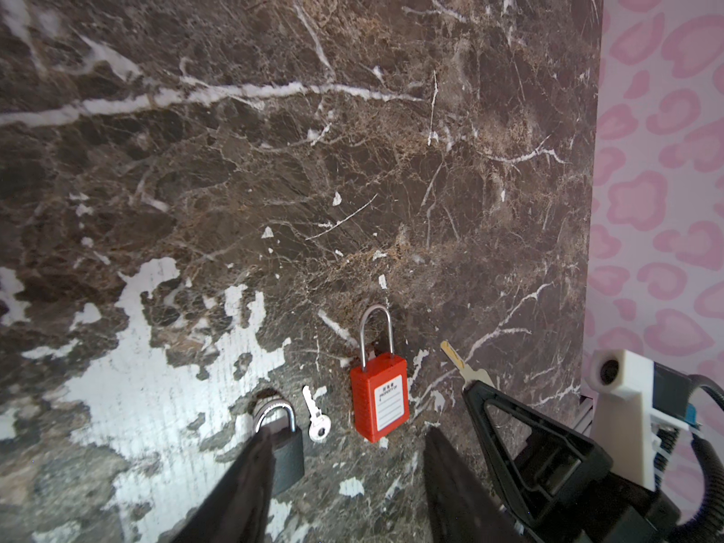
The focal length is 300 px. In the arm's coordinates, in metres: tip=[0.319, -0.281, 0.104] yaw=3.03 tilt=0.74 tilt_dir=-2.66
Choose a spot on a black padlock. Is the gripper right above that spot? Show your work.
Black padlock: pixel (289, 454)
Going straight down, the gripper lands at: (238, 358)
Gap right in the picture ≈ 0.023 m
Gap up in the picture ≈ -0.057 m
Picture right, in the arm's axes = (cos(yaw), sin(yaw)) = (cos(3.03), sin(3.03)) = (-0.994, 0.111)
Picture up, in the arm's axes = (-sin(yaw), cos(yaw)) = (-0.111, -0.994)
Move = gap right * picture right + gap up * picture up = 0.023 * (-0.994, 0.111) + (-0.057) * (-0.111, -0.994) = (-0.017, 0.059) m
Target = tip + move = (0.319, -0.281) + (-0.017, 0.059) = (0.302, -0.222) m
Length of the move = sqrt((-0.017)^2 + 0.059^2) = 0.061 m
Lined up (within 0.02 m)? 0.061 >= 0.02, so no
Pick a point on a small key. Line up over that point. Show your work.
Small key: pixel (316, 421)
Going straight down, the gripper lands at: (238, 358)
Gap right in the picture ≈ 0.050 m
Gap up in the picture ≈ -0.051 m
Picture right, in the arm's axes = (cos(yaw), sin(yaw)) = (cos(3.03), sin(3.03)) = (-0.994, 0.111)
Picture up, in the arm's axes = (-sin(yaw), cos(yaw)) = (-0.111, -0.994)
Move = gap right * picture right + gap up * picture up = 0.050 * (-0.994, 0.111) + (-0.051) * (-0.111, -0.994) = (-0.044, 0.056) m
Target = tip + move = (0.319, -0.281) + (-0.044, 0.056) = (0.275, -0.225) m
Length of the move = sqrt((-0.044)^2 + 0.056^2) = 0.071 m
Lined up to begin with (within 0.02 m)? 0.071 >= 0.02, so no
